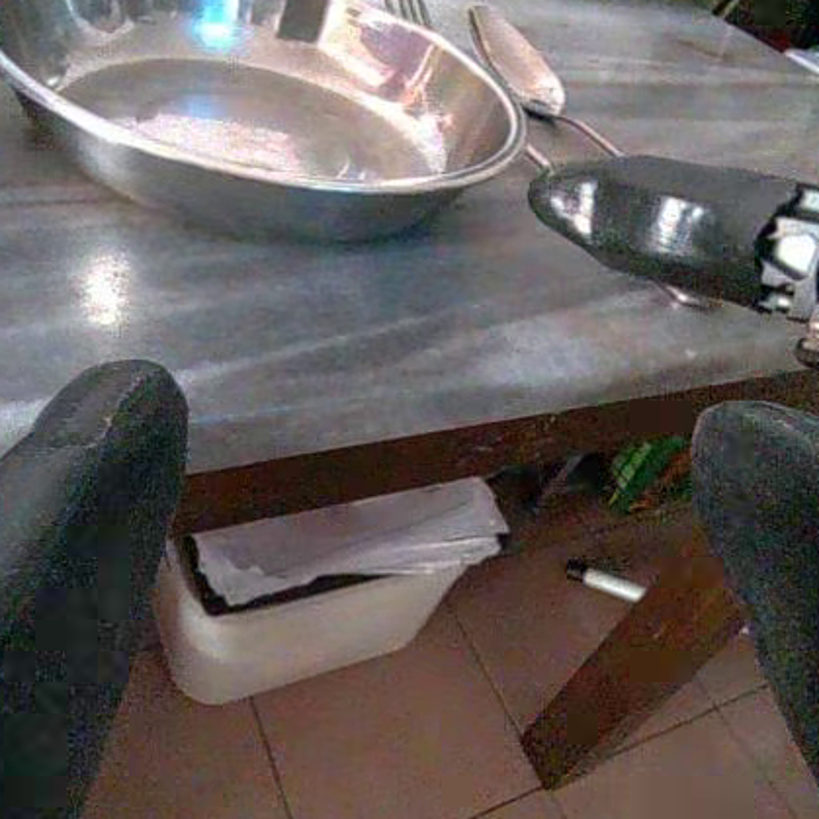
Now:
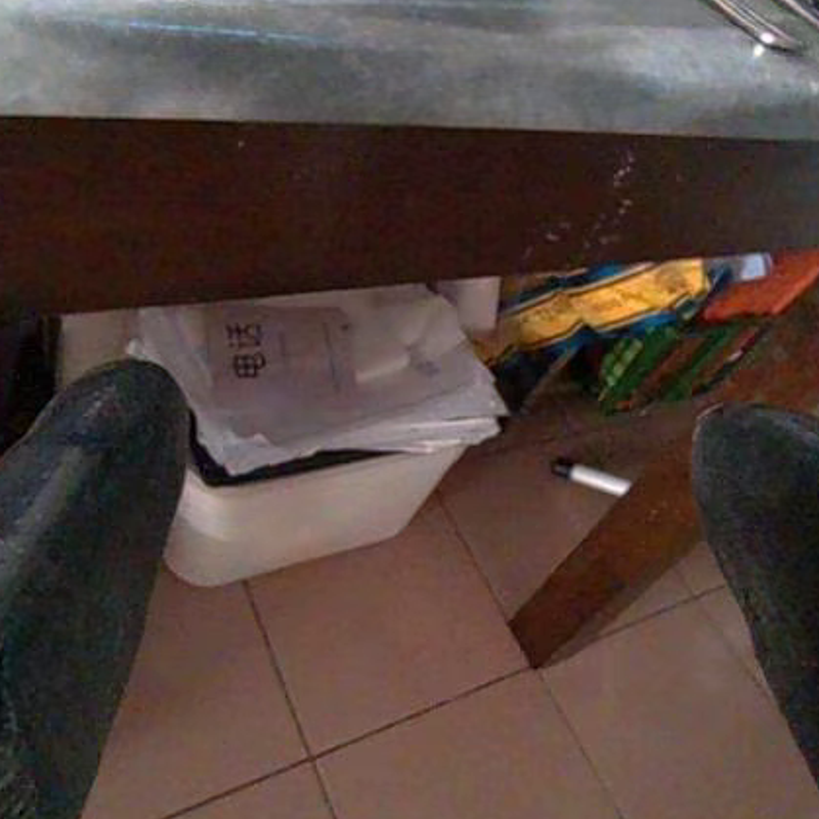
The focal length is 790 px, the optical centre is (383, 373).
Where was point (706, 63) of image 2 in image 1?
[575, 355]
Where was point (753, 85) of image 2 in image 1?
[625, 365]
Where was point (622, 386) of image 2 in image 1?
[633, 487]
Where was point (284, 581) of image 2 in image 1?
[291, 697]
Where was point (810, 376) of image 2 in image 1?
hidden
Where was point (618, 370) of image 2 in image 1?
[629, 471]
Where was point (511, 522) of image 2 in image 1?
[522, 630]
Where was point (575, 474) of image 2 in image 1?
[589, 578]
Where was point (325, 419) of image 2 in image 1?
[323, 545]
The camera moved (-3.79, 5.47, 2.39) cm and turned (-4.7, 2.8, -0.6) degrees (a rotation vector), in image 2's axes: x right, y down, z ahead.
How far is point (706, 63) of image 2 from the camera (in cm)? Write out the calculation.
Same point in image 1: (575, 355)
Lens distortion: small
Corrected for the turn = (575, 355) rotated by (4.7, -2.8, 0.6) degrees = (536, 292)
Parallax in y = 292 - 63 = 229 px
Pixels from centre = 292 - 373 = -81 px
Depth = (focal length × move down - pixels from centre × move ahead) / parallax = (790 × 5.47 - (-81) × 2.39) / 229 = (4321.3 - (-193.59)) / 229 = 4514.89 / 229 = 19.7 cm
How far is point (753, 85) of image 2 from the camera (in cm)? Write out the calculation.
Same point in image 1: (625, 365)
Lens distortion: small
Corrected for the turn = (625, 365) rotated by (4.7, -2.8, 0.6) degrees = (585, 303)
Parallax in y = 303 - 85 = 218 px
Pixels from centre = 303 - 373 = -70 px
Depth = (focal length × move down - pixels from centre × move ahead) / parallax = (790 × 5.47 - (-70) × 2.39) / 218 = (4321.3 - (-167.3)) / 218 = 4488.6 / 218 = 20.6 cm
